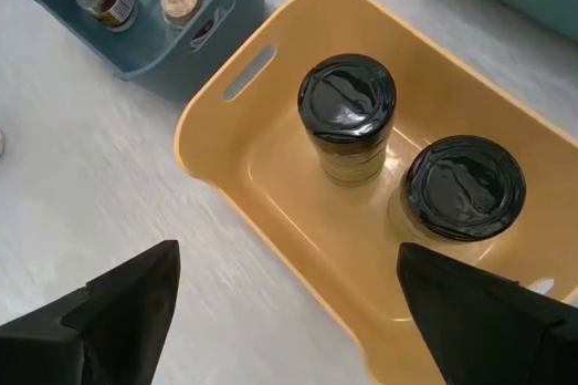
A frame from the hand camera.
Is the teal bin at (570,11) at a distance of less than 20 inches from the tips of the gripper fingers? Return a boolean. True
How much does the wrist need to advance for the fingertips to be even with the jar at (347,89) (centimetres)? Approximately 7.1 centimetres
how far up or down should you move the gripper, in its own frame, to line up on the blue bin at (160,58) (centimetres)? Up by 5.6 centimetres
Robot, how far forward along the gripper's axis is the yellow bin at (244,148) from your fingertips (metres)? Approximately 0.170 metres
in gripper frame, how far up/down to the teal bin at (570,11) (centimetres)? Up by 8.2 centimetres
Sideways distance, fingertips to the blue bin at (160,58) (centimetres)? Left by 7.2 centimetres
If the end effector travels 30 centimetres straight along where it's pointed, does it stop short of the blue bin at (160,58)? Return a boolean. False
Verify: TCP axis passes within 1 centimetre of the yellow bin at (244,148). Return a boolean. False
